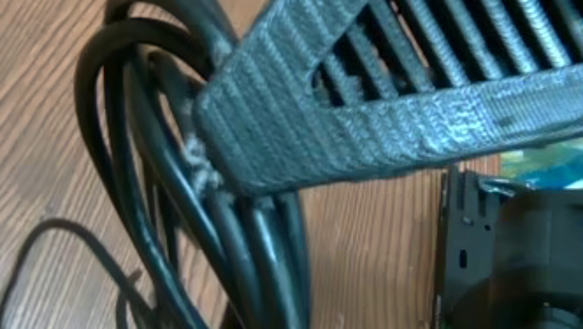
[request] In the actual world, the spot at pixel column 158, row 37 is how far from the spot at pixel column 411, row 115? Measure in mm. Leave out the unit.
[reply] 42
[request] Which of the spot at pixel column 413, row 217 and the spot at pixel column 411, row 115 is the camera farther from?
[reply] spot at pixel column 413, row 217
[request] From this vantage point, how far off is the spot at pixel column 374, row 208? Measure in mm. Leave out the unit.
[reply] 471
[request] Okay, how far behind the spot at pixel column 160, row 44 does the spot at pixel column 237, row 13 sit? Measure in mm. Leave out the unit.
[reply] 467
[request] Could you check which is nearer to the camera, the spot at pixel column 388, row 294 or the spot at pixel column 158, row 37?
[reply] spot at pixel column 158, row 37
